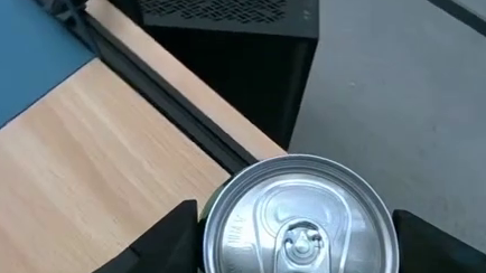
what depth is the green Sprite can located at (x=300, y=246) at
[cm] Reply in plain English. The green Sprite can located at (x=300, y=246) appears at a camera distance of 9.3 centimetres.
